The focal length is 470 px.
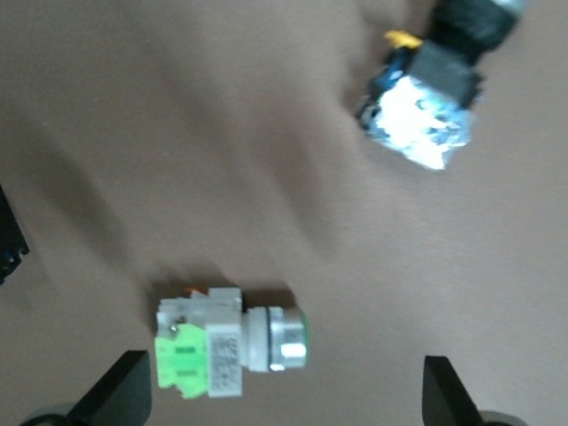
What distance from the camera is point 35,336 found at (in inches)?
8.46

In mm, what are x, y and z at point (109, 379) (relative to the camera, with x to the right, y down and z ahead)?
(-49, 47, 134)

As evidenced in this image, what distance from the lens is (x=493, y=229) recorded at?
210mm

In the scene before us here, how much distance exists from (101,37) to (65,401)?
16.9cm

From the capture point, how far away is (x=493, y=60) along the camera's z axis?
7.11 inches

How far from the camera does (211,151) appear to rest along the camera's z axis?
7.43 inches

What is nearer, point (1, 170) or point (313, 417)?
point (1, 170)

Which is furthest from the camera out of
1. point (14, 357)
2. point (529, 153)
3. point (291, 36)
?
point (14, 357)

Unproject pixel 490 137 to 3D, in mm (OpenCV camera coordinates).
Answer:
(89, -33, 193)

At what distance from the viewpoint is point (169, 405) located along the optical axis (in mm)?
235

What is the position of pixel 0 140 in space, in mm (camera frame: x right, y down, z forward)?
(-107, -27, 182)

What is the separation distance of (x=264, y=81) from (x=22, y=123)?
92 millimetres

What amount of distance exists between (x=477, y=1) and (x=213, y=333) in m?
0.15

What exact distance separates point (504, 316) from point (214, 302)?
14.6 centimetres

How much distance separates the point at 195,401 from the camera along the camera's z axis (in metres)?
0.23

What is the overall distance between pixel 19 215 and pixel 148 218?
0.165ft

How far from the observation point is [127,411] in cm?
13.8

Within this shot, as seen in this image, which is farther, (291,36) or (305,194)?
(305,194)

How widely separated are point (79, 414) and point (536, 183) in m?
0.20

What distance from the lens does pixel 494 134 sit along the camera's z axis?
0.632 ft

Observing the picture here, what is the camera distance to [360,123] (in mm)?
188

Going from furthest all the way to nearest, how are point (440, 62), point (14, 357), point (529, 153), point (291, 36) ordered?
1. point (14, 357)
2. point (529, 153)
3. point (291, 36)
4. point (440, 62)
